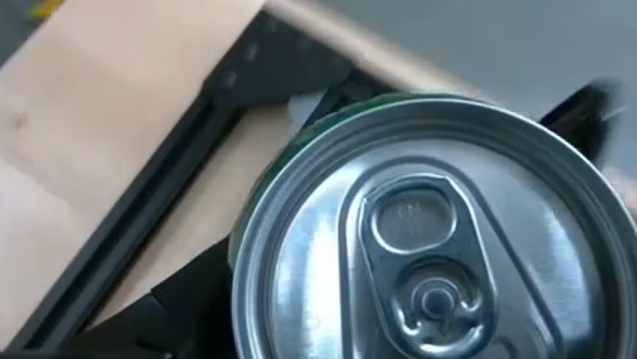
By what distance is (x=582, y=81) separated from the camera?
48.38 inches

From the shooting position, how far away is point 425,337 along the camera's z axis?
7.8 centimetres

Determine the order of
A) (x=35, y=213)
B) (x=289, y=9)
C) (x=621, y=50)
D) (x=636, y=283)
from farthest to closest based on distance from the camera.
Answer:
(x=621, y=50)
(x=289, y=9)
(x=35, y=213)
(x=636, y=283)

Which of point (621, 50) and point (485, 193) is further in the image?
point (621, 50)

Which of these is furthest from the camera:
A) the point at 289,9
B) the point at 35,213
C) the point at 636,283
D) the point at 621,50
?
the point at 621,50

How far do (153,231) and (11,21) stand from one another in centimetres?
129.7

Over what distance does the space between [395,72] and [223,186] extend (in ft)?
0.364

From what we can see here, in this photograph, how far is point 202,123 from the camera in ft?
0.811

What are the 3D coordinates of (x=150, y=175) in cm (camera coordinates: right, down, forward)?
(-8.2, -0.2, 23.6)

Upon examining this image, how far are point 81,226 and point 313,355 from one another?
0.202m

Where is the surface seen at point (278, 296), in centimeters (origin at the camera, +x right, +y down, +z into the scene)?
(-0.7, 1.9, 8.0)

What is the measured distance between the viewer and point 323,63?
0.818 ft

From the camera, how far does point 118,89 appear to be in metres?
0.263

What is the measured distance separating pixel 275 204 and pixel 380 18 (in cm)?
125.7

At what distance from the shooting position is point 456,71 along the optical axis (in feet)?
4.010

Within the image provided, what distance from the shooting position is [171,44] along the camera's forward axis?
0.892 ft

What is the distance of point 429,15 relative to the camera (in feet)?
4.136

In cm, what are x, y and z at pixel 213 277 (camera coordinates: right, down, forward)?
(-1.8, 1.6, 8.2)

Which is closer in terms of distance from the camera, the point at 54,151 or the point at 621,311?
the point at 621,311

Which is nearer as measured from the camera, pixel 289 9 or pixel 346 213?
pixel 346 213

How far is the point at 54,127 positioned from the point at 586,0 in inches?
56.25

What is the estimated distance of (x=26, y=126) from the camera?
0.256 meters

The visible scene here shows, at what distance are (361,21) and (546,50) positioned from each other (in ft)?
1.602
